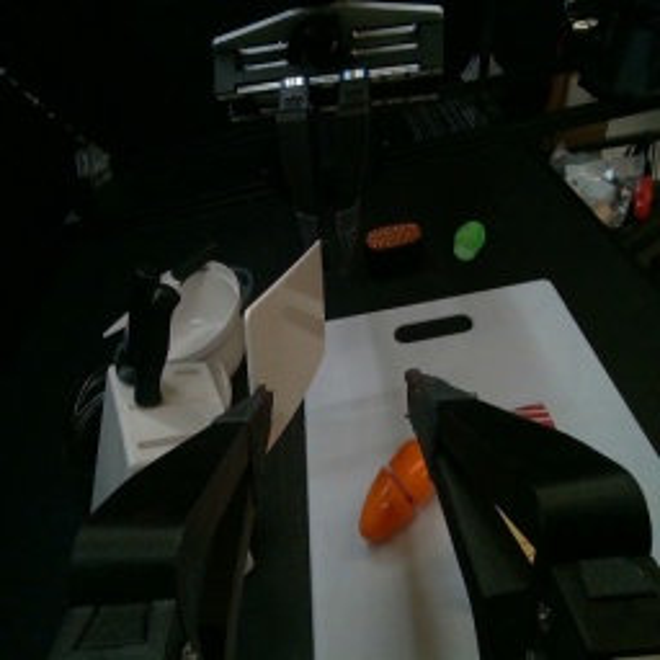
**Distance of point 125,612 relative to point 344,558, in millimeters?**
268

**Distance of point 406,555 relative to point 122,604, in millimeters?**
276

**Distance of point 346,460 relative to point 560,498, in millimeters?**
303

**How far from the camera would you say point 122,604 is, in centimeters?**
6.9

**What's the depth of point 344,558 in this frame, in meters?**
0.315

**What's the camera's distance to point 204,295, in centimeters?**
49.9

